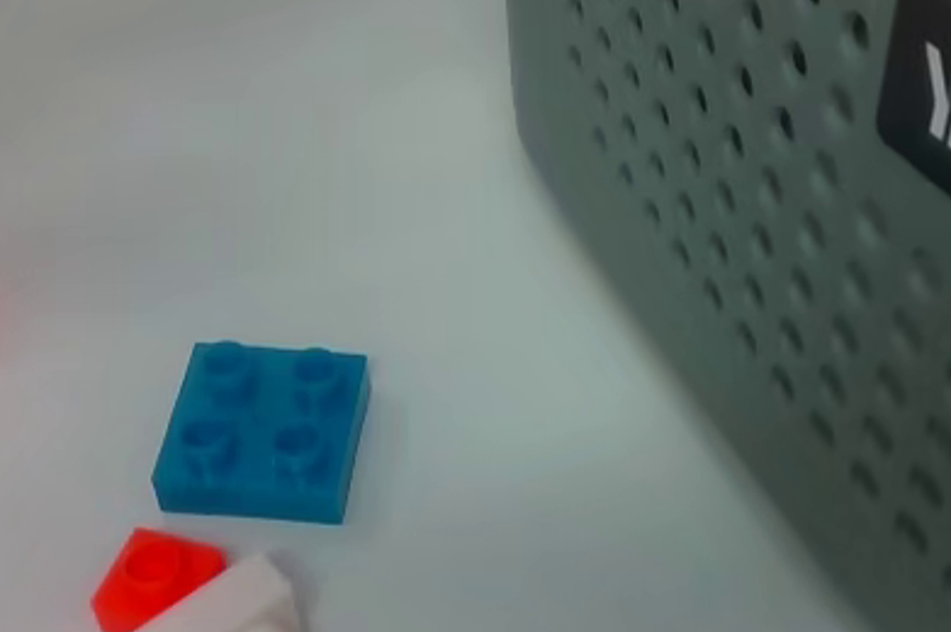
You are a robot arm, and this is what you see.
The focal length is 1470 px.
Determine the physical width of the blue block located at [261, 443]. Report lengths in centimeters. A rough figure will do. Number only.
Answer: 3
